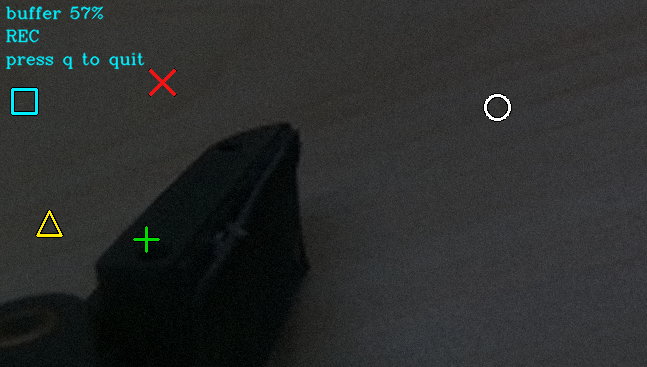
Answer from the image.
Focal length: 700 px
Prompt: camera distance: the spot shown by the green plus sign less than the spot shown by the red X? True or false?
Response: True

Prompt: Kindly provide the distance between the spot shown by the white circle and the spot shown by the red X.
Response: 5.9 cm

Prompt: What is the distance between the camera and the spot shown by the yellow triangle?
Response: 12.2 cm

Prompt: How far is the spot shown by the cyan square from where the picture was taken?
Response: 13.4 cm

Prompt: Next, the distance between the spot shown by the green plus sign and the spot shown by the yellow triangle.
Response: 5.8 cm

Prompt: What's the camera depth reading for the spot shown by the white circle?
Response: 11.7 cm

